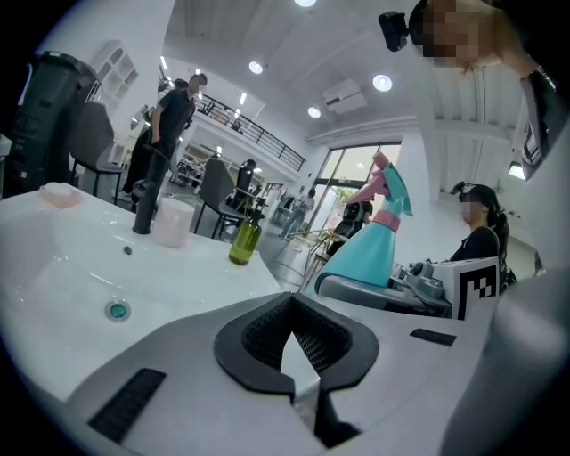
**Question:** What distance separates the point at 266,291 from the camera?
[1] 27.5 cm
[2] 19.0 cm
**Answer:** 1

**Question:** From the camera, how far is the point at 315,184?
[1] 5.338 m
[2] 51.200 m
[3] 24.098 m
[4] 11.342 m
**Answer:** 1

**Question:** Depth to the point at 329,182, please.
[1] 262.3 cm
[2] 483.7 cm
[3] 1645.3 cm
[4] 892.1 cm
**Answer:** 2

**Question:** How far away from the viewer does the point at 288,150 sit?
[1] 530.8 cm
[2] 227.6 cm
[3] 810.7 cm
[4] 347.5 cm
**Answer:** 1

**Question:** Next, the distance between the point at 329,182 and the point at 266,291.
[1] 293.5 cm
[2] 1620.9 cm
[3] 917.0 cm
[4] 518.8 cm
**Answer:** 4

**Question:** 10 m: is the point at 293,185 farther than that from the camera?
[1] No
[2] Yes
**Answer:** 1

